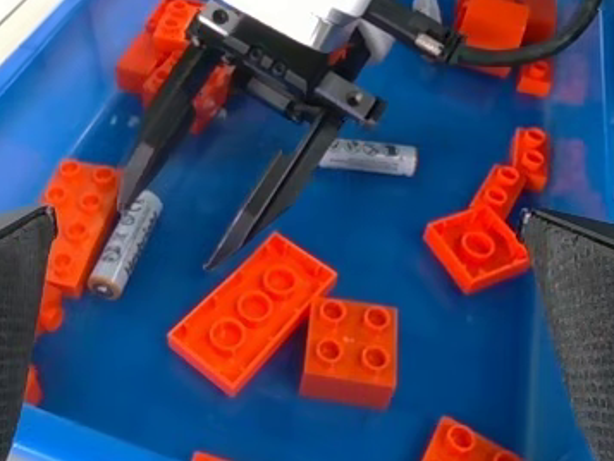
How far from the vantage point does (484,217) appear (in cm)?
28.4

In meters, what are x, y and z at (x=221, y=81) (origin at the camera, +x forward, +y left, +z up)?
(0.309, 0.040, 0.068)

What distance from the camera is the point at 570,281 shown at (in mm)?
94

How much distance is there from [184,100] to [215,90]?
4.8 cm

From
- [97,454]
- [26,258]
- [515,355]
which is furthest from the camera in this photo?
[515,355]

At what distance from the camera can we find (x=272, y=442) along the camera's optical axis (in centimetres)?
22.8

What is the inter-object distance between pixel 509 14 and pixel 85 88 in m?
0.21

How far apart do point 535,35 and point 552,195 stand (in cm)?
11.8

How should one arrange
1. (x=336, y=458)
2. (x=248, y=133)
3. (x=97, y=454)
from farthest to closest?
(x=248, y=133), (x=336, y=458), (x=97, y=454)

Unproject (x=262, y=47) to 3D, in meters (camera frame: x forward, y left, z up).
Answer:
(0.241, 0.016, 0.066)

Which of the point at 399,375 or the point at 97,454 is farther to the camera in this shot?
the point at 399,375

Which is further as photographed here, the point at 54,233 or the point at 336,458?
the point at 336,458

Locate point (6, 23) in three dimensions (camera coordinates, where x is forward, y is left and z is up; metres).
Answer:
(0.359, 0.169, 0.116)

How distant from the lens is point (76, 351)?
0.782 ft

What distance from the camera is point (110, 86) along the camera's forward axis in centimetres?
32.0

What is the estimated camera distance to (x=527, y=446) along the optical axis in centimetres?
23.4

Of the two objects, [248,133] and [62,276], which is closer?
[62,276]

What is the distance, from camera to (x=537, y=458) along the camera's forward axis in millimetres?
227

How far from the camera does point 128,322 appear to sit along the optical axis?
24.8 centimetres

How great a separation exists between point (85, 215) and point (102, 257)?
21 millimetres

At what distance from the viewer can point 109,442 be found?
0.563 feet

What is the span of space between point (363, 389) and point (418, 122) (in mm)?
149

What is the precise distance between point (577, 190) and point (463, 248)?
0.05 metres
